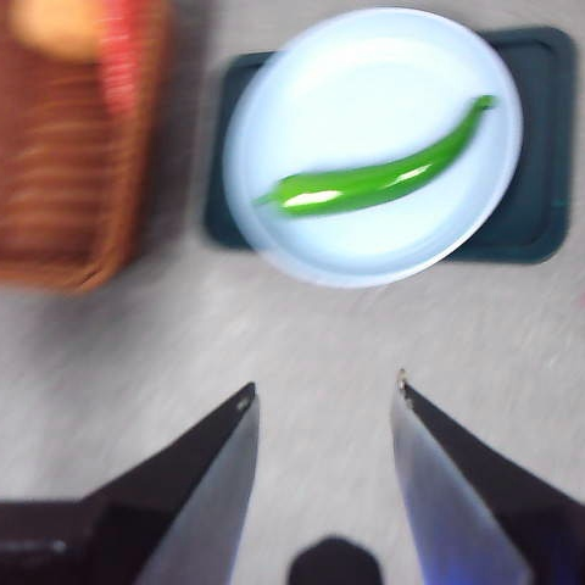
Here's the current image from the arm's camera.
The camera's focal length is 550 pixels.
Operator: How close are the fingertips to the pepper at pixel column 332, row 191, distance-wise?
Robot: about 25.3 centimeters
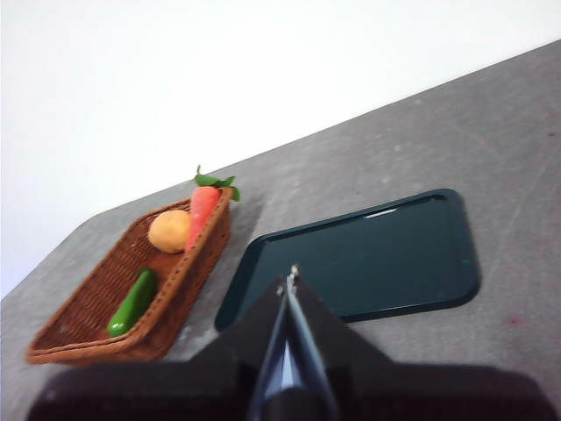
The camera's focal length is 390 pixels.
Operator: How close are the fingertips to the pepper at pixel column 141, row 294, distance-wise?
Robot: about 41.1 centimeters
